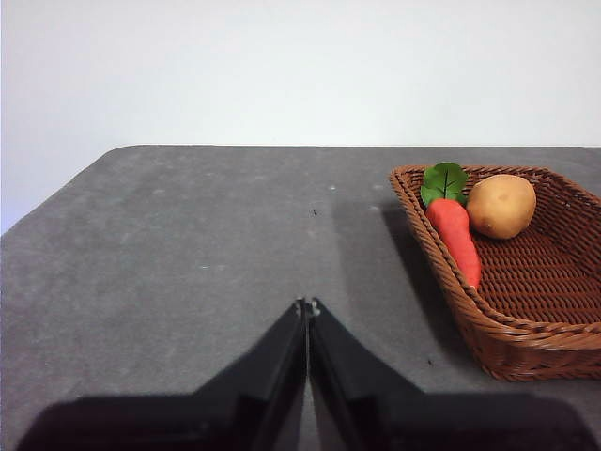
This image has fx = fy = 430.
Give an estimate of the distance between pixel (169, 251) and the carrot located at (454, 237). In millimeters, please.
Around 274mm, point to point.

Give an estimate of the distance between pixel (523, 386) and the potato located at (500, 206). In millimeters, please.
Around 184mm, point to point.

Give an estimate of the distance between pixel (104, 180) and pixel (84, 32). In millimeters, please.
Around 246mm, point to point.

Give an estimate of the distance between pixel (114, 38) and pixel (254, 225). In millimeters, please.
Around 413mm, point to point.

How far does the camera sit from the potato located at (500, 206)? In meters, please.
It's roughly 0.412m from the lens.

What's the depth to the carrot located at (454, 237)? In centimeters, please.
Its depth is about 38.6cm.

